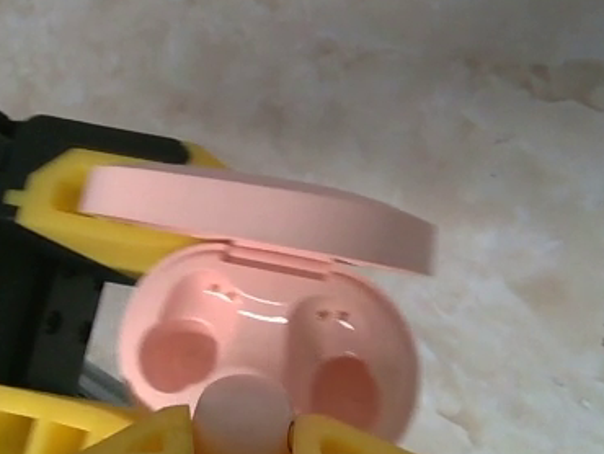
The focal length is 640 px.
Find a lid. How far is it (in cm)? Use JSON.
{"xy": [296, 218], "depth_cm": 8.6}
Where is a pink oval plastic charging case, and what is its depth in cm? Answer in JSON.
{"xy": [263, 299], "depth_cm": 12.2}
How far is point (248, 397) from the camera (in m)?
0.087
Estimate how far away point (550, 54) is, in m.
0.353
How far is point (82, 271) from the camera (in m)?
0.180
